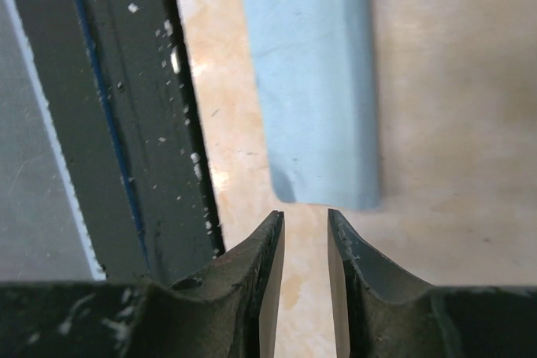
What is the distance between the camera and the light blue cloth at (308, 14)? (in cm) 17
